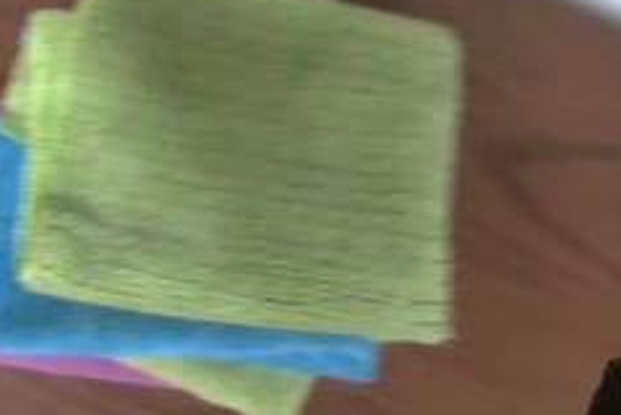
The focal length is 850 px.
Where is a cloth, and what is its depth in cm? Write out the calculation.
Position in the image: (238, 110)
Edges: (23, 123), (448, 173)
Size in the image = sqrt((448 - 23)^2 + (173 - 123)^2) = 428 px
Physical size: about 15.6 cm
Depth = focal length * physical size / size in the image = 850 * 15.6 / 428 = 31.0 cm
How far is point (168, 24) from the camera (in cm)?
30.5
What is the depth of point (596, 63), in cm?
48.3
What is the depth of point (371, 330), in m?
0.290
